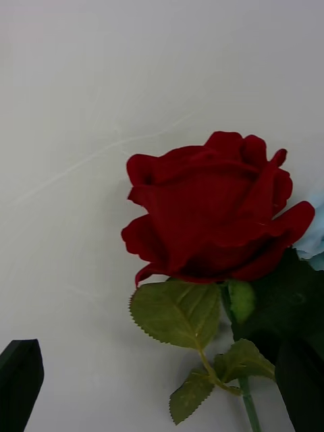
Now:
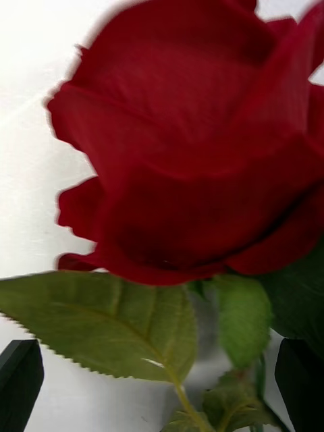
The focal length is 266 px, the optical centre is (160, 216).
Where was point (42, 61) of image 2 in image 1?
[99, 130]
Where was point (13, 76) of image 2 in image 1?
[77, 139]
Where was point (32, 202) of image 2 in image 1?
[87, 229]
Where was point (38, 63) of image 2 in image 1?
[96, 131]
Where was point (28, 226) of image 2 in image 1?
[83, 246]
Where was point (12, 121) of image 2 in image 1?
[74, 171]
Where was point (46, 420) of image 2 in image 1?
[90, 389]
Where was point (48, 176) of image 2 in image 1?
[100, 211]
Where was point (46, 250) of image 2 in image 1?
[97, 263]
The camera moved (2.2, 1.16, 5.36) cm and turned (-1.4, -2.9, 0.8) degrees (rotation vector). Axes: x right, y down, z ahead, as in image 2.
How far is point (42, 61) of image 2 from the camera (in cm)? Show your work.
Match in image 1: (99, 130)
Lens distortion: small
Corrected for the turn = (99, 130) rotated by (1.4, 2.9, -0.8) degrees = (111, 124)
Parallax in x = 111 − 42 = 69 px
Pixels from centre = 111 − 160 = -49 px
Depth = (focal length × move right − pixels from centre × move ahead) / parallax = (266 × 2.2 − (-49) × 5.36) / 69 = (585.2 − (-262.64)) / 69 = 847.84 / 69 = 12.3 cm
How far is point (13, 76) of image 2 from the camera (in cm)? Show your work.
Match in image 1: (77, 139)
Lens distortion: small
Corrected for the turn = (77, 139) rotated by (1.4, 2.9, -0.8) degrees = (90, 134)
Parallax in x = 90 − 13 = 77 px
Pixels from centre = 90 − 160 = -70 px
Depth = (focal length × move right − pixels from centre × move ahead) / parallax = (266 × 2.2 − (-70) × 5.36) / 77 = (585.2 − (-375.2)) / 77 = 960.4 / 77 = 12.5 cm
